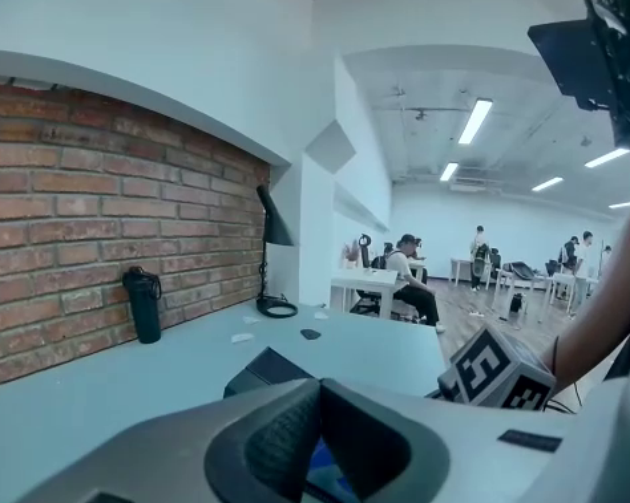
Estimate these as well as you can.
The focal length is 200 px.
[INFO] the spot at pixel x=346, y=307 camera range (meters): 2.2
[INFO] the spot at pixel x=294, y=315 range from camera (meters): 0.8
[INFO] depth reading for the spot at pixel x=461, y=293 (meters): 4.3
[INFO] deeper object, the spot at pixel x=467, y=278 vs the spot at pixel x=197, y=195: spot at pixel x=467, y=278
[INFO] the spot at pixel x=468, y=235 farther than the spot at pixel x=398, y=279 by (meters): 3.0
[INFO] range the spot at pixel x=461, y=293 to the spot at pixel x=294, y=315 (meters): 5.3
